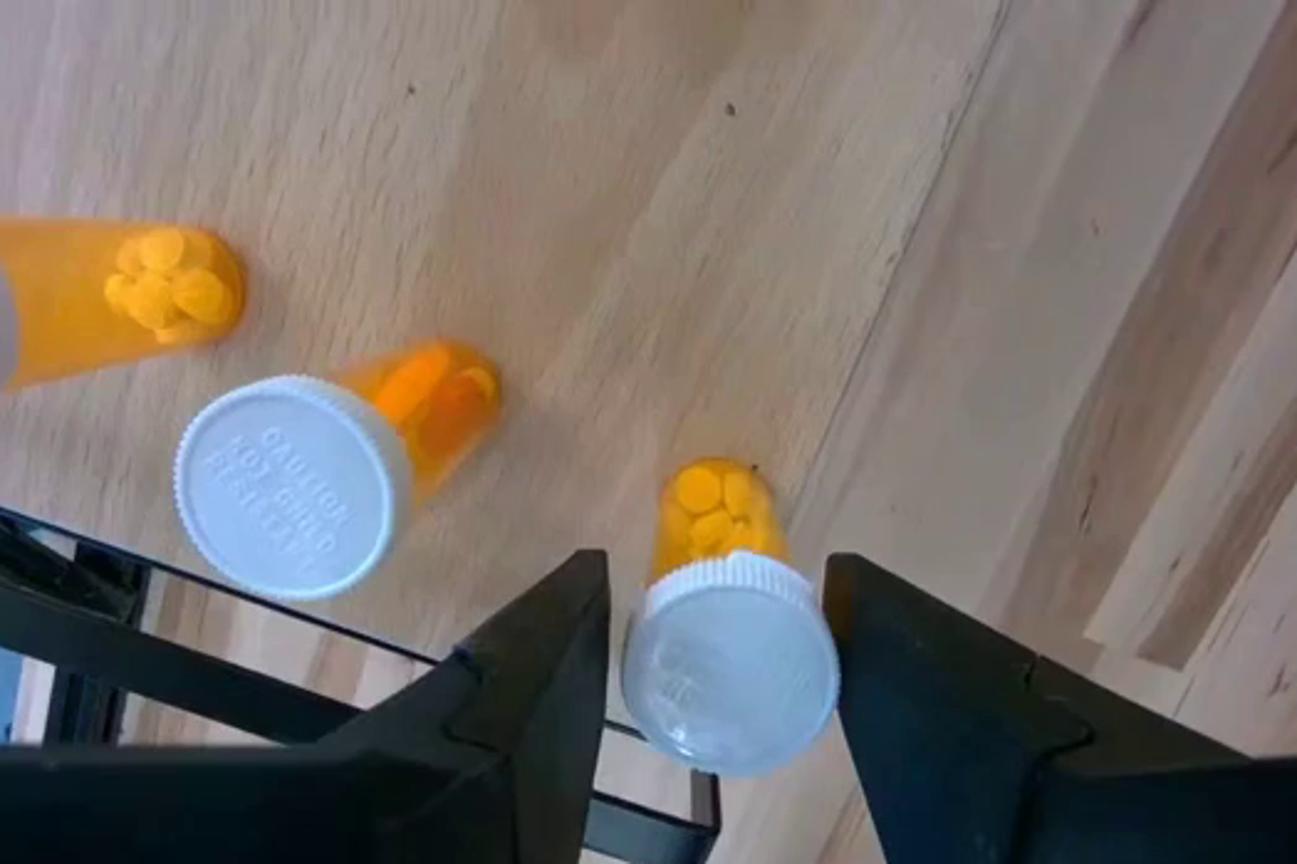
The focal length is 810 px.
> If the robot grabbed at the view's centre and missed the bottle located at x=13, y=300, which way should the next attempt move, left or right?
left
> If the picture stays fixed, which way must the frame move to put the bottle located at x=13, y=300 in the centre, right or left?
left
